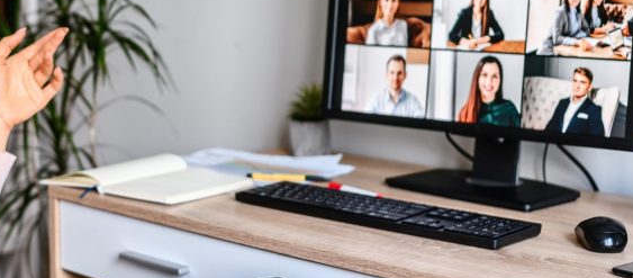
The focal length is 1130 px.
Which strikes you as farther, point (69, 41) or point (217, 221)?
point (69, 41)

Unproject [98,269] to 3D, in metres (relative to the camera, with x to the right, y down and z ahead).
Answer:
(-0.36, 0.21, 1.83)

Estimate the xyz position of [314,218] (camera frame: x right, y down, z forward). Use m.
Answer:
(0.00, 0.12, 1.68)

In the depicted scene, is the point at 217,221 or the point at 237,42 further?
the point at 237,42

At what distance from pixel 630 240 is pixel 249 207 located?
55cm

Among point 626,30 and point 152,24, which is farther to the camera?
point 152,24

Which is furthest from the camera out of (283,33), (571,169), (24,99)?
(283,33)

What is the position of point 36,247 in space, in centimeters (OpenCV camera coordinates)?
(-71, 28, 285)

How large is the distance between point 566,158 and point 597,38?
0.32m

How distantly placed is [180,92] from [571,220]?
1.14 meters

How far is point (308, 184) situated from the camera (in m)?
1.87

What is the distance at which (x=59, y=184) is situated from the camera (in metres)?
1.86

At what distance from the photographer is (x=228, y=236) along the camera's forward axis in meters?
1.63

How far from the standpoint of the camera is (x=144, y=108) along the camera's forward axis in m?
2.69

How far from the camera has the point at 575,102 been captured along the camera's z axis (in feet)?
5.81

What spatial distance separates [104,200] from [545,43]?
0.73 meters

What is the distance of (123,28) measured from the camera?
2.69m

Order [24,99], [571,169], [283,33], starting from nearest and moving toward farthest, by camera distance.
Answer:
[24,99]
[571,169]
[283,33]

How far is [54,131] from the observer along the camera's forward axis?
2.50m

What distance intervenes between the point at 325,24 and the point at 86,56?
76 cm

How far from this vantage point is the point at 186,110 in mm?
2579

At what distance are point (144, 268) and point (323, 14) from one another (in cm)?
74

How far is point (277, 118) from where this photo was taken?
2.39 m
